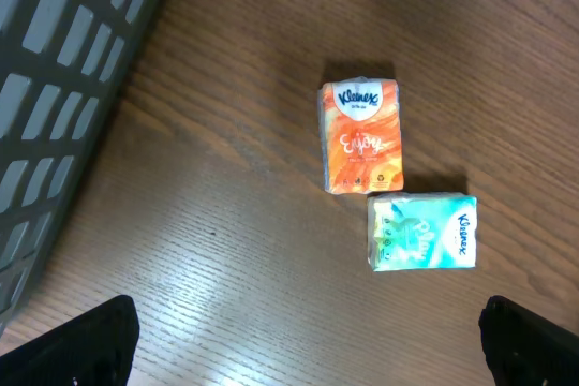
(1) Is moving up or moving down in the wrist cam view what aims the gripper at the orange Kleenex pack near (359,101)? Format: JSON
Solution: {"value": "up"}
(2) What's the depth of the pale green packet in this frame, in cm? Format: JSON
Solution: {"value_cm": 23.7}
(3) How far ahead, along the approach direction, is the orange Kleenex pack from the gripper fingers, in cm? Format: JSON
Solution: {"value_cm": 16.2}
(4) Determine if the pale green packet is positioned left of the end effector. Format: JSON
Solution: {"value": false}
(5) Lateral offset direction of the orange Kleenex pack relative to the TCP: left or right? Format: JSON
Solution: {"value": "right"}
